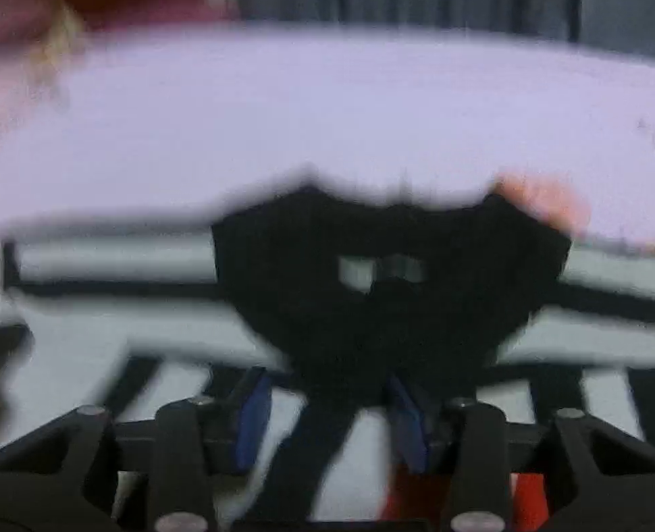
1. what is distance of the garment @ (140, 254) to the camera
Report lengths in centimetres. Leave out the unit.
23.1
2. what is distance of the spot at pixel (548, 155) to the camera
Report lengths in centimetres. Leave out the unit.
26.7
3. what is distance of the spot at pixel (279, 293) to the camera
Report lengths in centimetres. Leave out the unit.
20.8
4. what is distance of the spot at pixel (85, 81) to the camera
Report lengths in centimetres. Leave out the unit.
39.4
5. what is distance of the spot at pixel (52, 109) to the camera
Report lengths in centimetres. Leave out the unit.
36.4
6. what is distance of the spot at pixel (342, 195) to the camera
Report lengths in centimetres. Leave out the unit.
24.7
